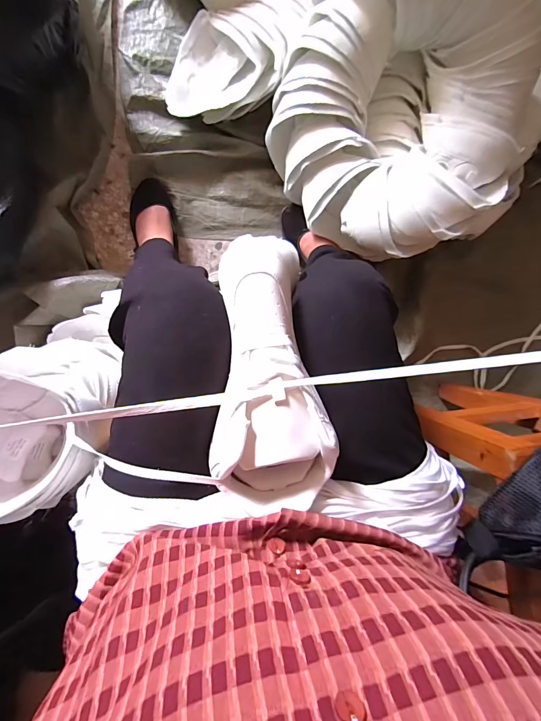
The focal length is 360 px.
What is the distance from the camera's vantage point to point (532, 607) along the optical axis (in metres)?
0.46

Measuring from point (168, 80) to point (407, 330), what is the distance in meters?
0.75

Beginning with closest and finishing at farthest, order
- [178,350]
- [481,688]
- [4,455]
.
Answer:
[481,688]
[178,350]
[4,455]

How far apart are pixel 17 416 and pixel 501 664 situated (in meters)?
0.52

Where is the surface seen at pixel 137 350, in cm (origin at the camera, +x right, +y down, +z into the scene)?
(-12.8, -1.2, 33.2)

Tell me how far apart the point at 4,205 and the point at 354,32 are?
667mm

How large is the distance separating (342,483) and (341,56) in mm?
682

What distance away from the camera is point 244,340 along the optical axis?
0.32 metres

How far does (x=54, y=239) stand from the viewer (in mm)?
677

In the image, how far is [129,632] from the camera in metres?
0.23

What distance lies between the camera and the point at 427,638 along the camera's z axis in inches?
7.80

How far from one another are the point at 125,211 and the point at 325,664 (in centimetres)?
80.9

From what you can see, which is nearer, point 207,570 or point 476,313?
point 207,570

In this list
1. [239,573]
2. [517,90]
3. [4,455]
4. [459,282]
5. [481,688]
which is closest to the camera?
[481,688]

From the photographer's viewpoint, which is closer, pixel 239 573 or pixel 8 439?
pixel 239 573

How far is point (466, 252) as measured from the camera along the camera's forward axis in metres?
0.86

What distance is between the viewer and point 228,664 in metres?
0.19

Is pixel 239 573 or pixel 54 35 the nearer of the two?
pixel 239 573

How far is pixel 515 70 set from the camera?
1.921 ft

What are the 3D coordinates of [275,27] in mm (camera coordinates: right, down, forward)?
(6, -618, 628)

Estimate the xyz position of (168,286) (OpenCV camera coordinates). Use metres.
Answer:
(-0.101, -0.075, 0.339)

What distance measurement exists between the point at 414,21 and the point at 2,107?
68.6cm

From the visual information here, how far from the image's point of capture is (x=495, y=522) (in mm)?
426
